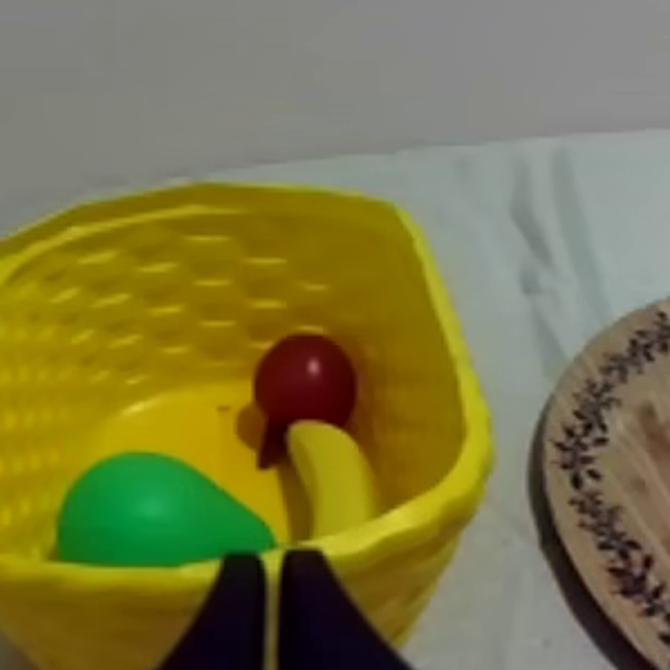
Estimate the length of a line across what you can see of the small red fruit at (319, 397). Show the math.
Physical span: about 4.6 cm
Opposite edges: (256, 402), (357, 395)
Span in pixels = sqrt((357 - 256)^2 + (402 - 395)^2) = 101 px
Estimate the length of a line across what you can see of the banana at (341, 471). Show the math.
Physical span: about 2.8 cm
Opposite edges: (301, 482), (366, 466)
Span in pixels = sqrt((366 - 301)^2 + (482 - 466)^2) = 67 px
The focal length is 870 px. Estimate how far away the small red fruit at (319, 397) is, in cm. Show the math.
Depth = focal length * physical span / span in pixels = 870 * 4.6 / 101 = 39.6 cm
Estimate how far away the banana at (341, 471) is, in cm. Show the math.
Depth = focal length * physical span / span in pixels = 870 * 2.8 / 67 = 36.4 cm
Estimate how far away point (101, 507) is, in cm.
30.7
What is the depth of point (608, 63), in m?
0.607
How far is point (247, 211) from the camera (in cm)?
39.5
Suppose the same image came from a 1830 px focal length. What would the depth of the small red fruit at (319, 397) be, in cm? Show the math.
Depth = focal length * physical span / span in pixels = 1830 * 4.6 / 101 = 83.3 cm
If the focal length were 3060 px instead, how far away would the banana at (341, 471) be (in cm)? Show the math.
Depth = focal length * physical span / span in pixels = 3060 * 2.8 / 67 = 127.9 cm
